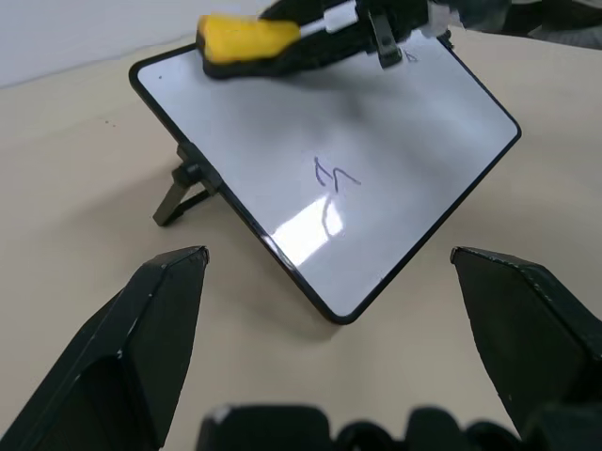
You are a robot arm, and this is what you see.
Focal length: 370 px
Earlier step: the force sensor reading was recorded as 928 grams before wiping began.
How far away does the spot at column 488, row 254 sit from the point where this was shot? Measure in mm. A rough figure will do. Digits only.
92
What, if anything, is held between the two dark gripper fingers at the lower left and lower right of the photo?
The two fingers are open and hold nothing.
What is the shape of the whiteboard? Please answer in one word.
Rectangular
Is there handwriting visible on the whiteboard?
Yes, there is.
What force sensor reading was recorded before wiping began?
928 grams
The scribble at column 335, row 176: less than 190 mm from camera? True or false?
false
